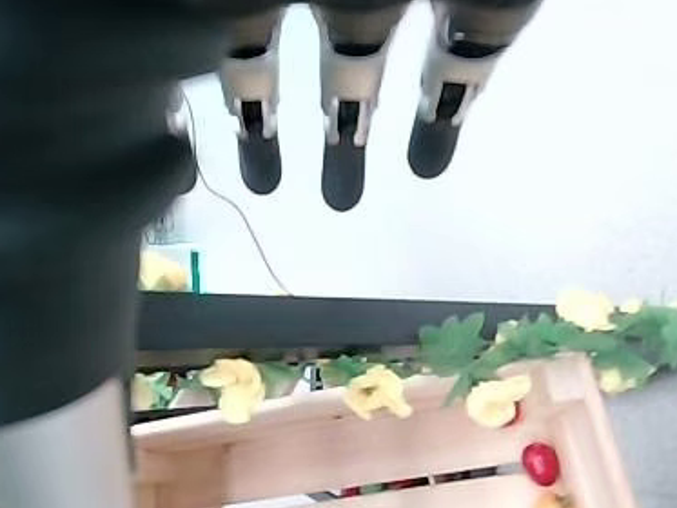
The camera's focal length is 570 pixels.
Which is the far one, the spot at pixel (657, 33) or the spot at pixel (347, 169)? I'd go with the spot at pixel (657, 33).
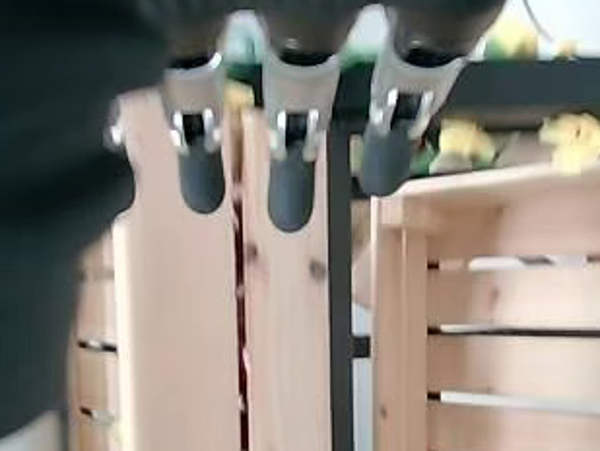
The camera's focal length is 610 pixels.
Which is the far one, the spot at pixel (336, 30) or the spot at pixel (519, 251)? I'd go with the spot at pixel (519, 251).
